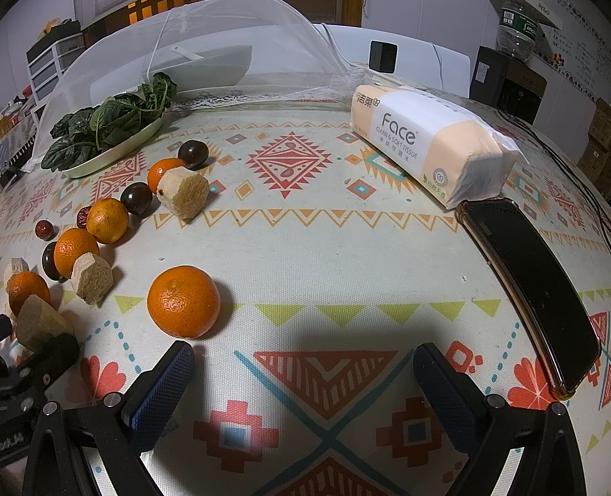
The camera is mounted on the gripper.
The surface at x=217, y=474 sits 7.3 cm from the camera.
Relative to the surface at x=446, y=146, the surface at x=224, y=66 is further back by 13.8 cm.
Looking through the camera, the surface at x=458, y=422 is about 6.1 cm away.
The surface at x=202, y=438 sits 8.3 cm from the camera.
